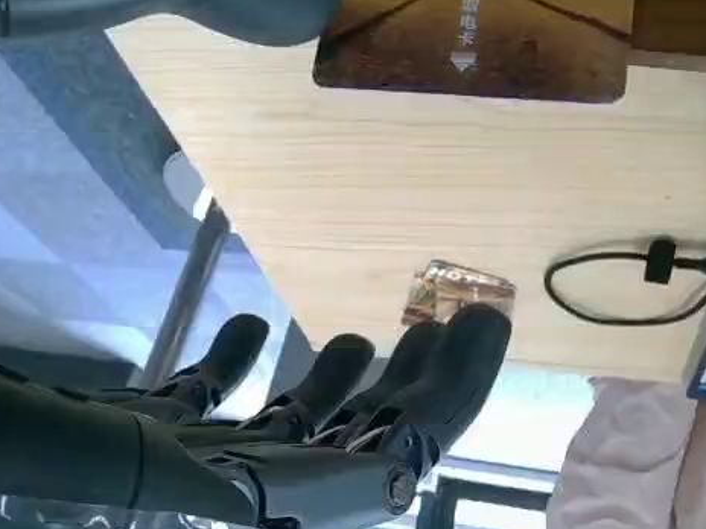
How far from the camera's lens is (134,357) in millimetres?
2934

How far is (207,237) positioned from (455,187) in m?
1.286

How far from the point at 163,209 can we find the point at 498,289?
1.540m

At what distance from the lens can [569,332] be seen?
0.497 m

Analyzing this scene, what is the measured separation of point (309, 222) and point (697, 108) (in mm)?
240

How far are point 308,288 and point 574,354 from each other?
219 millimetres

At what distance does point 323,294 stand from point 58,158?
1.475m

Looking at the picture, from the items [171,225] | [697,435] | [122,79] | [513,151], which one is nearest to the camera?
[513,151]

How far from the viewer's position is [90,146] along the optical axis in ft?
5.513

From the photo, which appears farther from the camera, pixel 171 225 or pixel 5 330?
pixel 5 330

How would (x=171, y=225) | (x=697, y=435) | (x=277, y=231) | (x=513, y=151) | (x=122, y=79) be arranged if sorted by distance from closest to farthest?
1. (x=513, y=151)
2. (x=277, y=231)
3. (x=697, y=435)
4. (x=122, y=79)
5. (x=171, y=225)

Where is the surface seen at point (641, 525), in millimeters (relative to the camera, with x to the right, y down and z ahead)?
(294, 267, 664)

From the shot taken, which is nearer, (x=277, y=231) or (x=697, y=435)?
(x=277, y=231)

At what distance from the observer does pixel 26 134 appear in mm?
1688

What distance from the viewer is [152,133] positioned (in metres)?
1.584

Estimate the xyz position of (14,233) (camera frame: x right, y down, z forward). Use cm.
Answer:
(-111.9, -10.3, 216.0)

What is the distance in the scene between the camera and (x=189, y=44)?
0.329m

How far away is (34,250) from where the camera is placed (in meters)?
2.227

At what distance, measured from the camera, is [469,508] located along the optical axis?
11.059 feet

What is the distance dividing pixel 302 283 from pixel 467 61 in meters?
0.412

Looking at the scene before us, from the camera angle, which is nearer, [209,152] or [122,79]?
[209,152]

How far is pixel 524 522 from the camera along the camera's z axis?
10.773ft

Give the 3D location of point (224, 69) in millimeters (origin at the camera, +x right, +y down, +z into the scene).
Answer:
(-66, -100, 338)
